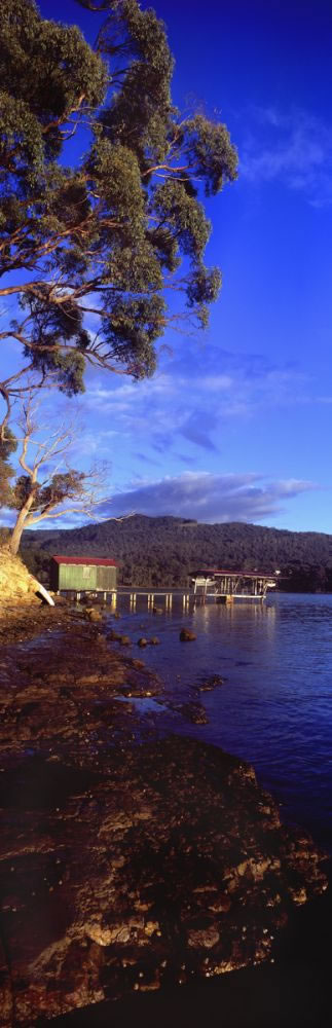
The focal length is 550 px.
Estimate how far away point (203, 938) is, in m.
3.545
